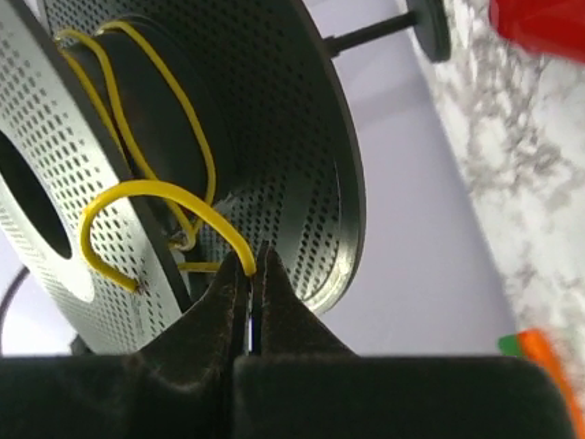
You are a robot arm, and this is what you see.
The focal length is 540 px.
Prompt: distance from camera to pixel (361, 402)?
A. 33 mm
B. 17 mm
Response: A

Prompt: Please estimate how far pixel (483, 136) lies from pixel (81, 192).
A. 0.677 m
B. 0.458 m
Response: B

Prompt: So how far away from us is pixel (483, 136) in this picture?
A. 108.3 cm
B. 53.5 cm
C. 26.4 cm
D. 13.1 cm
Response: B

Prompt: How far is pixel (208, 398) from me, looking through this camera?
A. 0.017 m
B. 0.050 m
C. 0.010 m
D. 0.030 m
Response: B

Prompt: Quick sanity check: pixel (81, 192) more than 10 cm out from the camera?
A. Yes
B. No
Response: A

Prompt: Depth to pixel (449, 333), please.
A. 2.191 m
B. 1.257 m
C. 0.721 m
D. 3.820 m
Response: C

